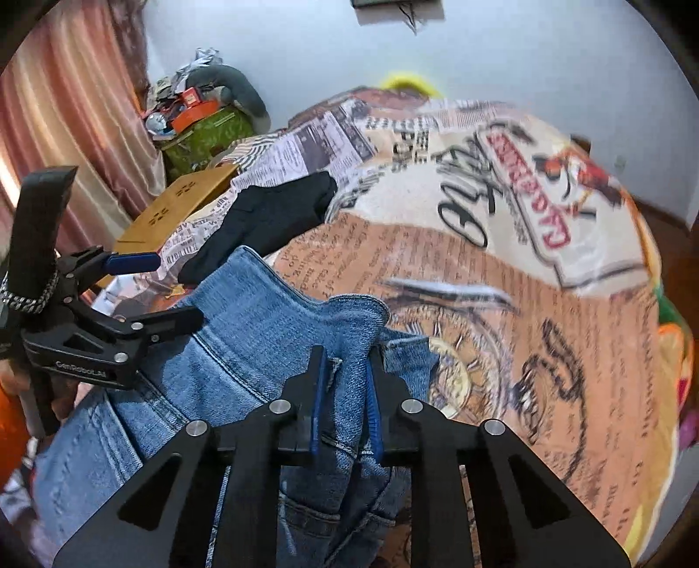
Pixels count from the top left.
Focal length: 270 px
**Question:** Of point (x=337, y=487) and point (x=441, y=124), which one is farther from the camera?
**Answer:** point (x=441, y=124)

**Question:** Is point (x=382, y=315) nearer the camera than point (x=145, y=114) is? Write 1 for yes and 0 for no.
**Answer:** 1

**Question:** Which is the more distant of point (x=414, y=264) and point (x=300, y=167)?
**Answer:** point (x=300, y=167)

